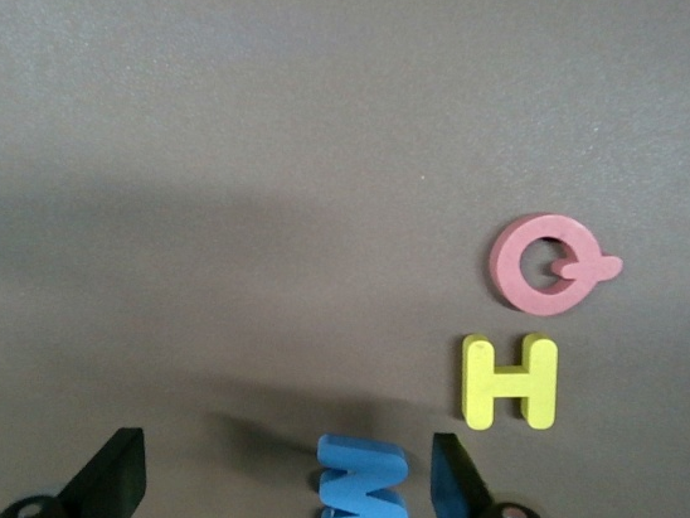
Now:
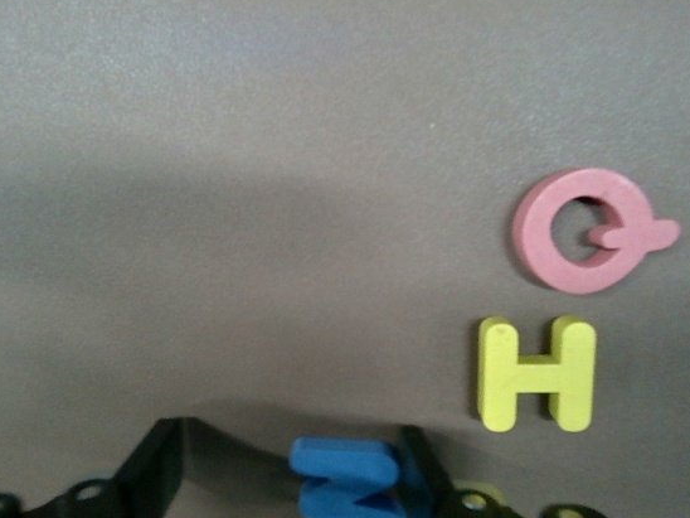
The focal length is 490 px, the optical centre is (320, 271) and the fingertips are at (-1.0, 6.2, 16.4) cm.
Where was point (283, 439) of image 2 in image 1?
[294, 426]
